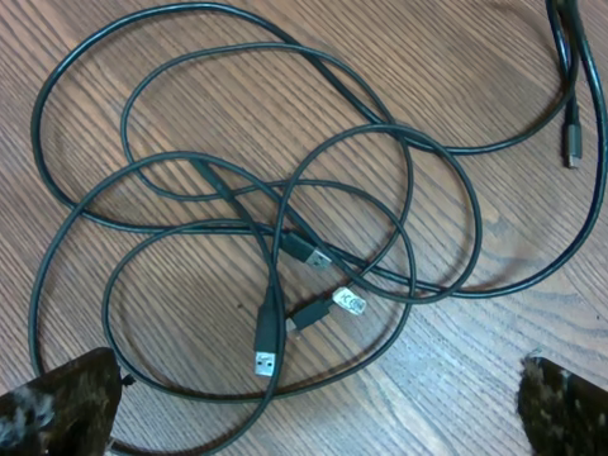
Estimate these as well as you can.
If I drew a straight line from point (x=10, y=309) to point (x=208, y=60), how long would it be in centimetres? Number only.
19.3
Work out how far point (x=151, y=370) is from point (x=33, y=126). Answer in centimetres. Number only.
16.0
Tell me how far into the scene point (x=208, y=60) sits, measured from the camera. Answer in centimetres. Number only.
27.4
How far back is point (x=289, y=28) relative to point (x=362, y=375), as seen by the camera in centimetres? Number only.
4.0
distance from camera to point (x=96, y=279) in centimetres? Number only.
24.8
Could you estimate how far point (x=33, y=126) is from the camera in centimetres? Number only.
25.0
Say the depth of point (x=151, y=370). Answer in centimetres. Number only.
23.9
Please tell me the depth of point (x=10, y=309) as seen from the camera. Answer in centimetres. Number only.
24.5
